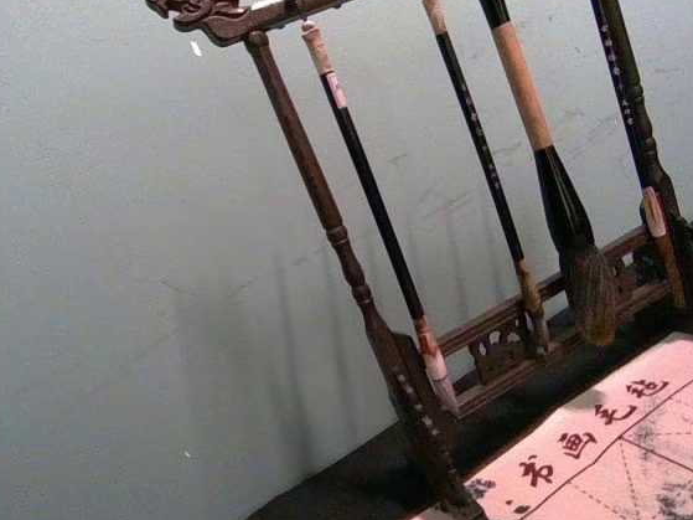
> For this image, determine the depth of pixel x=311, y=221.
That's 0.376 m.
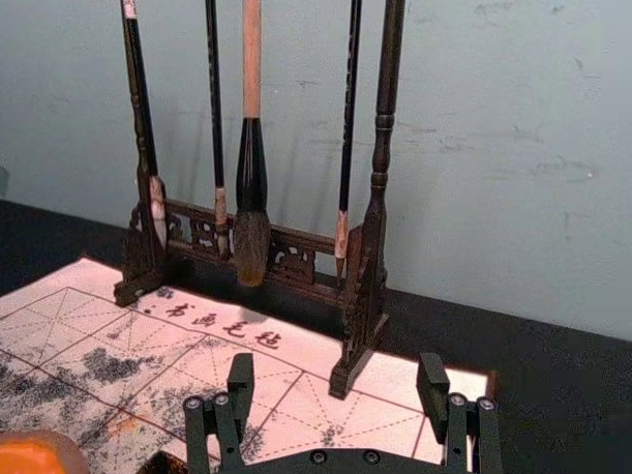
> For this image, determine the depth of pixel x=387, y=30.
That's 0.251 m.
